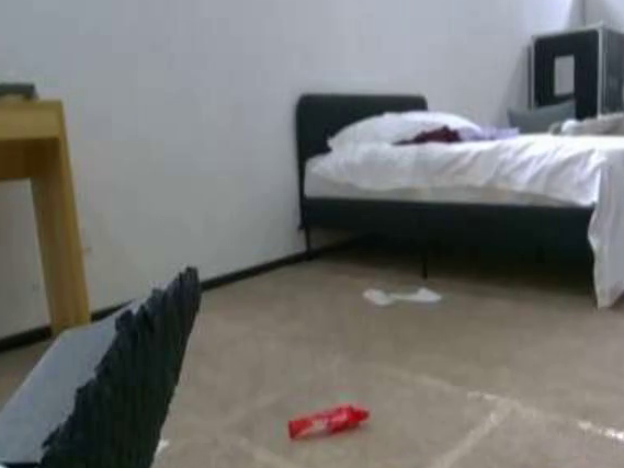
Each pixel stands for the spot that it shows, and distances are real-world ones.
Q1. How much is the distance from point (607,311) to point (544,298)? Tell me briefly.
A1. 0.30 m or so.

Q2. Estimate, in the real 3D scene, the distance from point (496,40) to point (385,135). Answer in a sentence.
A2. The distance is about 2.38 m.

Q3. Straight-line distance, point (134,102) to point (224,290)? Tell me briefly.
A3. 0.86 m or so.

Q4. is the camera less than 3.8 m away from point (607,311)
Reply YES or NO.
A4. YES

